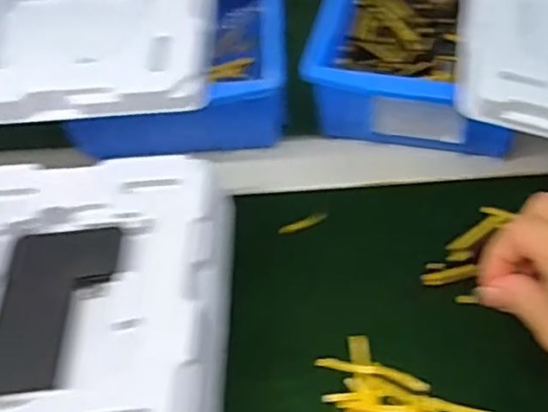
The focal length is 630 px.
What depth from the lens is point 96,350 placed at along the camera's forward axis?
0.309 metres

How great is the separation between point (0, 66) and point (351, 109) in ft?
0.650

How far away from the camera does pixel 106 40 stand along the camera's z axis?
379 mm

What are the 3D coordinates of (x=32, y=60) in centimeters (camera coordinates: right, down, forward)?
(-13.2, -8.2, 37.4)

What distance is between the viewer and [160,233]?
1.101 feet

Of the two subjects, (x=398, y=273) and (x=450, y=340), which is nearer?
(x=450, y=340)

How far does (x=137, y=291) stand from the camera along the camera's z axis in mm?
322

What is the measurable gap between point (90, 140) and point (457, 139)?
8.98 inches

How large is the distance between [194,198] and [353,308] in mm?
105

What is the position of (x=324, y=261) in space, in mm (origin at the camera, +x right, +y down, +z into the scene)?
(31, 32, 370)

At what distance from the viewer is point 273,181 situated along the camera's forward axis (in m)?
0.396

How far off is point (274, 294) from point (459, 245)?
0.356 feet

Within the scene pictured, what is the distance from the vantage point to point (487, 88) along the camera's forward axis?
320 millimetres

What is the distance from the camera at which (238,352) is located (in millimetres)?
335

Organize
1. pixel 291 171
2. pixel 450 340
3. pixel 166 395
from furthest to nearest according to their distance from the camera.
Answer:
1. pixel 291 171
2. pixel 450 340
3. pixel 166 395

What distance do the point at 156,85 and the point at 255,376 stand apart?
0.522 ft

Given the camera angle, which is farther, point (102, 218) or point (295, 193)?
point (295, 193)

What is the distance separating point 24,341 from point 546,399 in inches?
9.72

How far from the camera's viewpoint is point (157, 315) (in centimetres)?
31.1

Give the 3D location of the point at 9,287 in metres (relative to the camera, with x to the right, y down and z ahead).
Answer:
(-0.124, 0.038, 0.333)

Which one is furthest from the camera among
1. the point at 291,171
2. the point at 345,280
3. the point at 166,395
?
the point at 291,171

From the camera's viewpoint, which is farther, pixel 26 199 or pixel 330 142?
pixel 330 142

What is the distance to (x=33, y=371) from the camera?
309 millimetres
